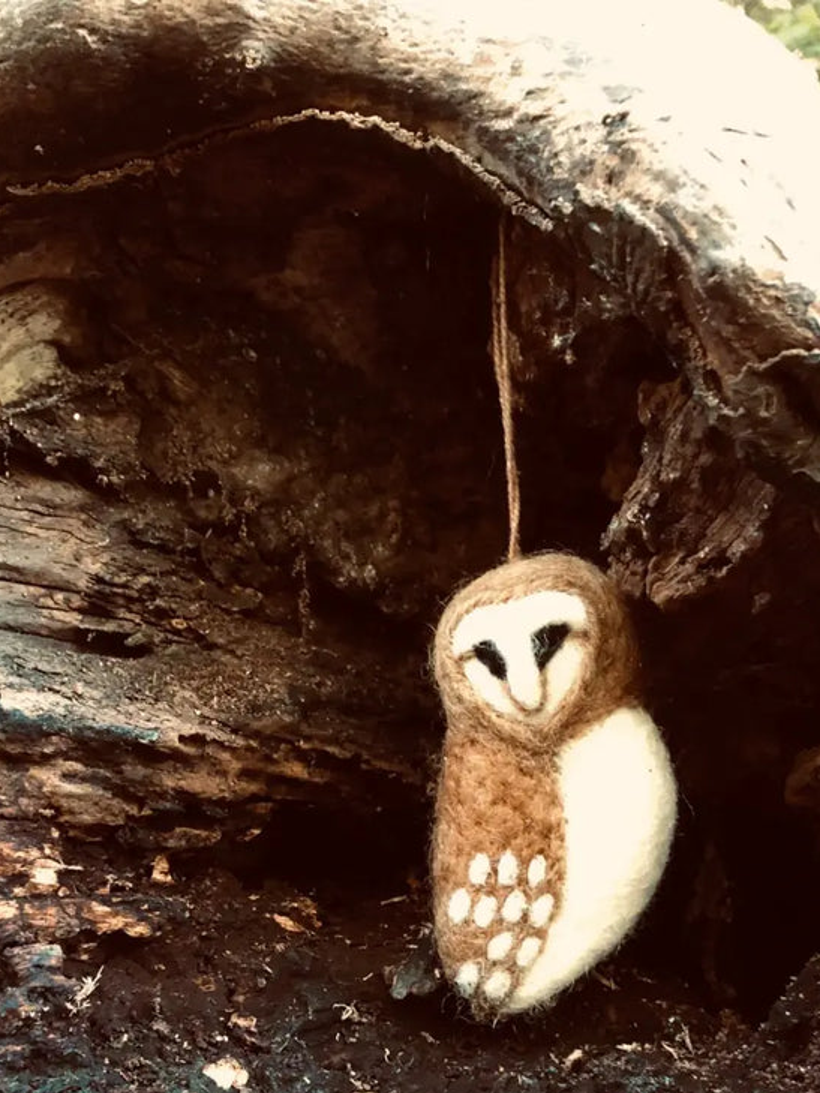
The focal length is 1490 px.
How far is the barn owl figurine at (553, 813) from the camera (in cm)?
33.6
